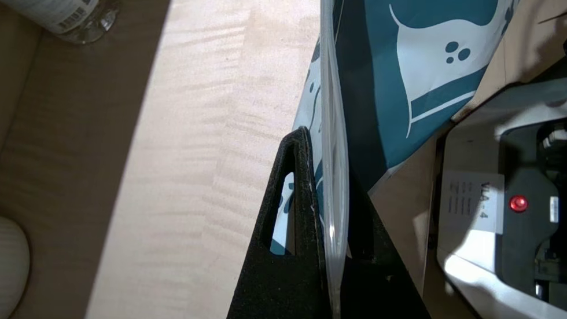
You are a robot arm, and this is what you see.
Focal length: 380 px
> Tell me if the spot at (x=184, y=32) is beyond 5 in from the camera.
yes
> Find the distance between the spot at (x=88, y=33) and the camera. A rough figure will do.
Along the camera's viewing axis, the spot at (x=88, y=33) is 32 cm out.
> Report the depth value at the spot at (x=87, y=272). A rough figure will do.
The camera is separated from the spot at (x=87, y=272) by 27 cm.
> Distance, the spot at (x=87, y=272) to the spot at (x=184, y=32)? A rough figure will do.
As the crow flies, the spot at (x=87, y=272) to the spot at (x=184, y=32) is 20 cm.
